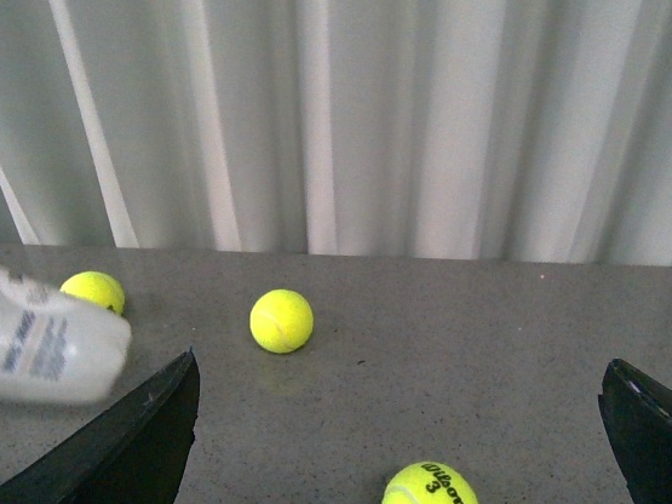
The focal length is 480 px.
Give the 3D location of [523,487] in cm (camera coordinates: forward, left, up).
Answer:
(38.2, -15.3, -19.2)

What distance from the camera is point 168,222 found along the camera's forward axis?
762 mm

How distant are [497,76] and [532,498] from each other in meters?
0.458

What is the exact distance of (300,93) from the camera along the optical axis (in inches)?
24.76

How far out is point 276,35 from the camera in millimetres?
606

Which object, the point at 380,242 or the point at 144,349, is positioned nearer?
the point at 144,349

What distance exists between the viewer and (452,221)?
692 millimetres

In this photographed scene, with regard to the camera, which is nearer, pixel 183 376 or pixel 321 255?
pixel 183 376

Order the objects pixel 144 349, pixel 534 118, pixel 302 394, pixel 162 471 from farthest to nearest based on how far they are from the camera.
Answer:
pixel 534 118
pixel 144 349
pixel 302 394
pixel 162 471

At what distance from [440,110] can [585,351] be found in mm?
340

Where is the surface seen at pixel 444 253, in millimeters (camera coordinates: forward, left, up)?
(724, -165, -3)

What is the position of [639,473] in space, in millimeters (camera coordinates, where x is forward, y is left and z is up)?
(84, -55, -40)

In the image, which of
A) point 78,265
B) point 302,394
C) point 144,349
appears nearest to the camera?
point 302,394

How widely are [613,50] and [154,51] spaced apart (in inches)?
22.20

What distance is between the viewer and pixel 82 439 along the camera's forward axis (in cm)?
7.3

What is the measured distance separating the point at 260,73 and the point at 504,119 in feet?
1.059

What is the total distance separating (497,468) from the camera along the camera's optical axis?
39.9 centimetres

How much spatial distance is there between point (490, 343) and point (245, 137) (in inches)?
16.17

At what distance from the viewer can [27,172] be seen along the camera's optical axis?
70.8cm

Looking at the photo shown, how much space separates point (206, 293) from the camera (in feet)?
2.111

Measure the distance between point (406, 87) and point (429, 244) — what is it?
22.8cm

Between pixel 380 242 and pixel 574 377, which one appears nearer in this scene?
pixel 574 377

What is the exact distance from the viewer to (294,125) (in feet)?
2.179
